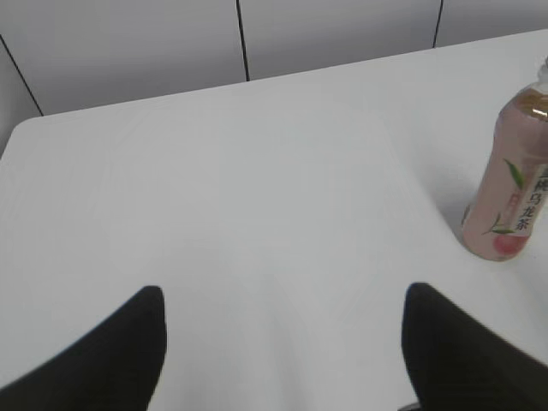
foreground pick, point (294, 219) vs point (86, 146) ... point (294, 219)
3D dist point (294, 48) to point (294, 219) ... 0.38 m
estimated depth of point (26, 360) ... 0.37 m
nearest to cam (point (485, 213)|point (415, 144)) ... point (485, 213)
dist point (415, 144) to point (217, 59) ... 0.36 m
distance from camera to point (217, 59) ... 0.71 m
